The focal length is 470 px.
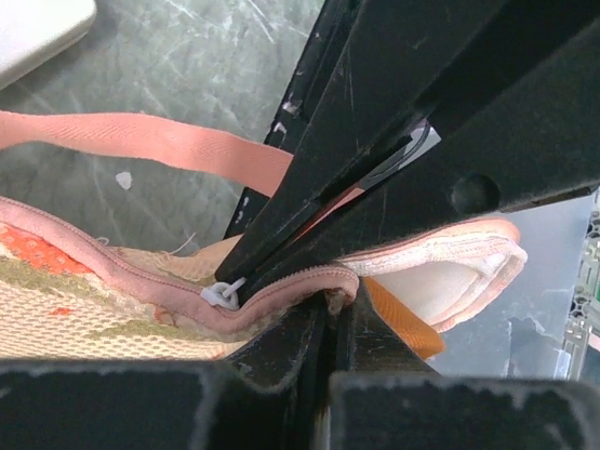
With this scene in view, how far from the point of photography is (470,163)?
76mm

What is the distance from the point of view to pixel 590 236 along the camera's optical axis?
2.025ft

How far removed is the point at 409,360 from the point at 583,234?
25.74 inches

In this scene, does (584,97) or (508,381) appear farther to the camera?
(584,97)

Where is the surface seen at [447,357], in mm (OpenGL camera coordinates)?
(149, -134, -456)

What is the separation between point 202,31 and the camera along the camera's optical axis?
12.55 inches

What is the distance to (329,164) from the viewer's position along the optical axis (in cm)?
9.5

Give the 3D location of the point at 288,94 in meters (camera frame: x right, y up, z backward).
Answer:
(-0.008, 0.098, -0.354)

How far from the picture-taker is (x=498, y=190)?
2.98 inches

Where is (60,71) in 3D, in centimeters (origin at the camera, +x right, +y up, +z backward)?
(-13.2, 8.5, -27.7)

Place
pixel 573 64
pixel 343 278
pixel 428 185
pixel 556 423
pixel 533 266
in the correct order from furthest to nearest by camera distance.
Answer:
pixel 533 266, pixel 343 278, pixel 428 185, pixel 573 64, pixel 556 423

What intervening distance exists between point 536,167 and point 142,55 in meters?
0.28

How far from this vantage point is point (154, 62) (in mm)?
303

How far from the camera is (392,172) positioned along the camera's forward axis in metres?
0.09

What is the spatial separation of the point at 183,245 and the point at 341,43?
0.20 metres

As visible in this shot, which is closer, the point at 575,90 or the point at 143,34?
the point at 575,90

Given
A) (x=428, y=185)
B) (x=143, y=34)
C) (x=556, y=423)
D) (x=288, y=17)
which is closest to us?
(x=556, y=423)

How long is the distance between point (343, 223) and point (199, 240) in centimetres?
23.5

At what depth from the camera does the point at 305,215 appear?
104 millimetres

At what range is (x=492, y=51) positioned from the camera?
0.07 metres

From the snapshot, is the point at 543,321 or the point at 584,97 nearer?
the point at 584,97

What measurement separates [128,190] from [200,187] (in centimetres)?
4.5

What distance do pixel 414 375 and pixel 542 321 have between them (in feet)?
2.00
